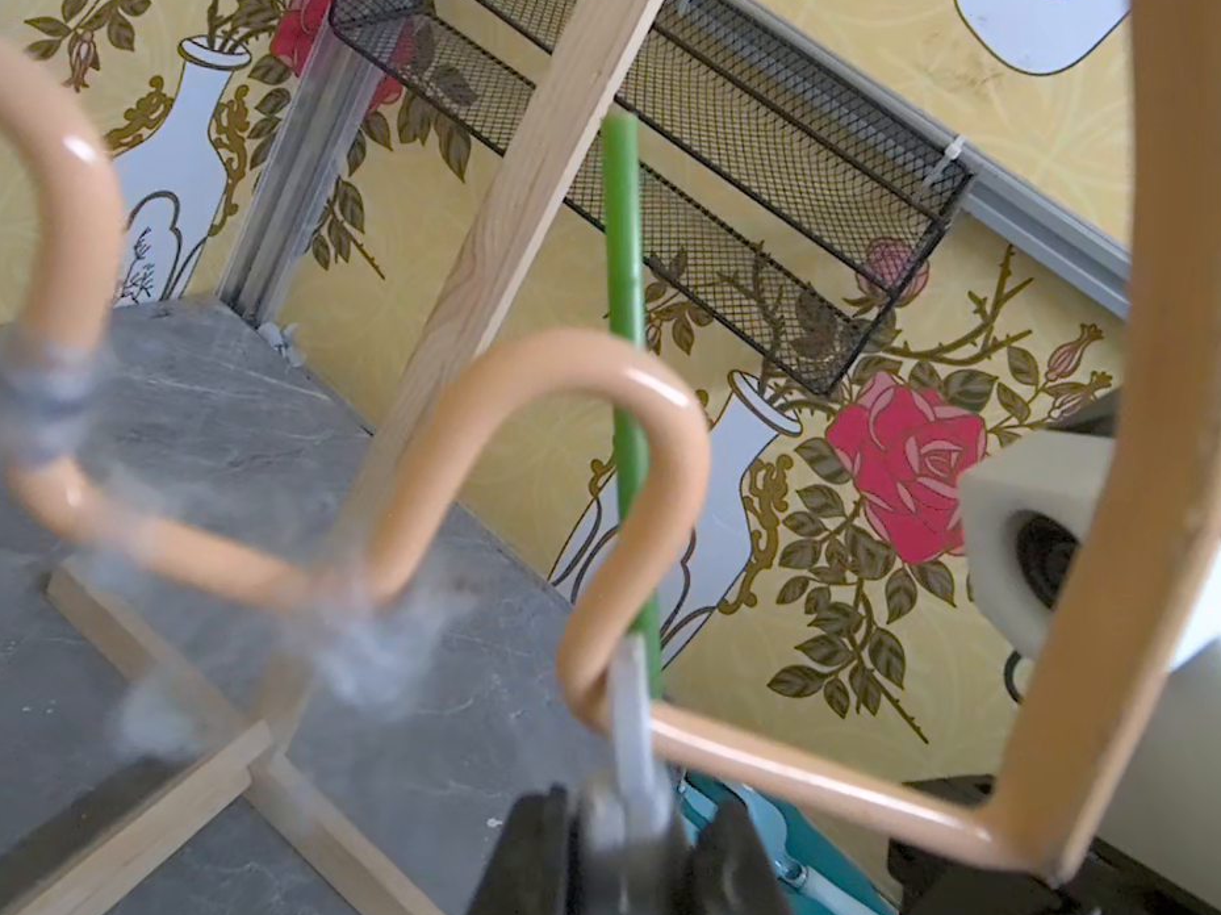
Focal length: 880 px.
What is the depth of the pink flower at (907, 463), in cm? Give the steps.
True size ≈ 10.0 cm
Edge pixels: (875, 527), (941, 399)
Apparent size = √((941 − 875)² + (527 − 399)²) = 144 px
Depth = focal length × true size / apparent size = 880 × 10.0 / 144 = 61.1 cm
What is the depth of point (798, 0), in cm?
61.0
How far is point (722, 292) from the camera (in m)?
0.653
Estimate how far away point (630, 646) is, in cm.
9.1
